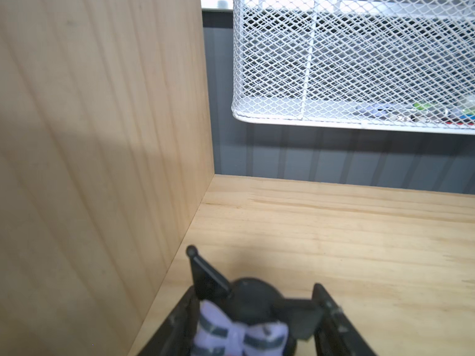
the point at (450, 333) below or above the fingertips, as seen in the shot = below
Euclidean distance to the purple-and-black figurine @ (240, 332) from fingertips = 2.9 cm
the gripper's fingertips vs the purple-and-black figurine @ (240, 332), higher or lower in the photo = higher
